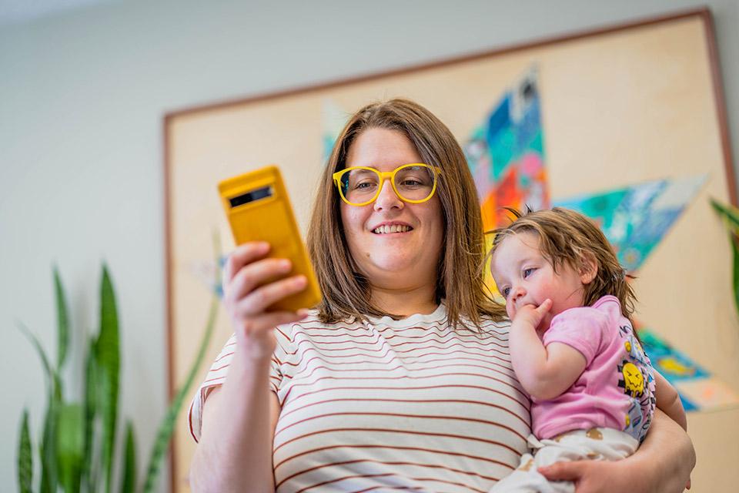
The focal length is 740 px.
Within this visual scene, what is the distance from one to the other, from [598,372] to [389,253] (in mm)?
421

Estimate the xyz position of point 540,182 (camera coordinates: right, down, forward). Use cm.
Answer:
(55, -20, 236)

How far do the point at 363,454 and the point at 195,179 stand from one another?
1.90 m

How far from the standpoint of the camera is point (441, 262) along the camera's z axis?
57.2 inches

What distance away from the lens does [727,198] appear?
2182 mm

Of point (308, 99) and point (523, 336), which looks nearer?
point (523, 336)

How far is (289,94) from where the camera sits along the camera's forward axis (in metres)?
2.71

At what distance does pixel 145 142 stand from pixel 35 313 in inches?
31.4

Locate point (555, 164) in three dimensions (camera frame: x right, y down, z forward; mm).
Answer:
(597, -263, 2363)

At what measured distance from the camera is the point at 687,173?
223 cm

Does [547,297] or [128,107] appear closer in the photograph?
[547,297]

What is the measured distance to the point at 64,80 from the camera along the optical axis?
3.10 meters

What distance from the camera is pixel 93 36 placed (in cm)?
310

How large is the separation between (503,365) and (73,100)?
8.14ft

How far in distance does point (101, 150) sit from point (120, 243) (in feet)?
1.35

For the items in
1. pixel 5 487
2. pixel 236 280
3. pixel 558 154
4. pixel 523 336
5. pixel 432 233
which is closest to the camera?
pixel 236 280

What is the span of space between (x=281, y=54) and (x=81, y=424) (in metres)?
1.51

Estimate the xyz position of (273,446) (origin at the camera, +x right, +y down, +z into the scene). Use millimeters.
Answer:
(-143, 299, 1102)

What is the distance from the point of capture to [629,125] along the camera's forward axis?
7.62 feet

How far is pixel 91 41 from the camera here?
310cm

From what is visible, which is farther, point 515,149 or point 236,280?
point 515,149

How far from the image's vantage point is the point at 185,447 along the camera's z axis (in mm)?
2539

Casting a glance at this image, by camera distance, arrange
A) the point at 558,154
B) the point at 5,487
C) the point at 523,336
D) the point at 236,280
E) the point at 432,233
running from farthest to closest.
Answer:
the point at 5,487 > the point at 558,154 > the point at 432,233 > the point at 523,336 > the point at 236,280
